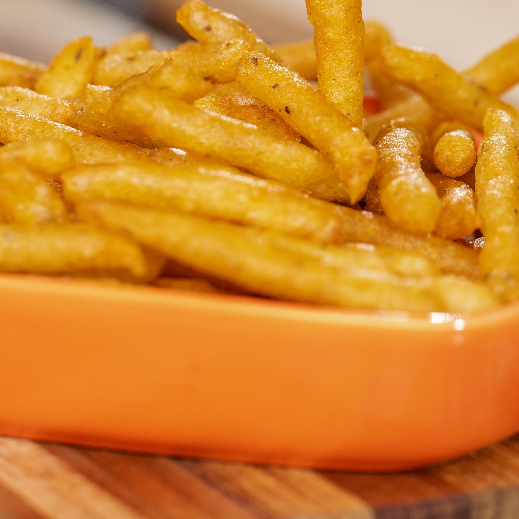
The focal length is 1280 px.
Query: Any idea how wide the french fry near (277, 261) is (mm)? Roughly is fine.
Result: 12 millimeters
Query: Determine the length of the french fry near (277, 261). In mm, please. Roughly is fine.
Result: 82 millimeters
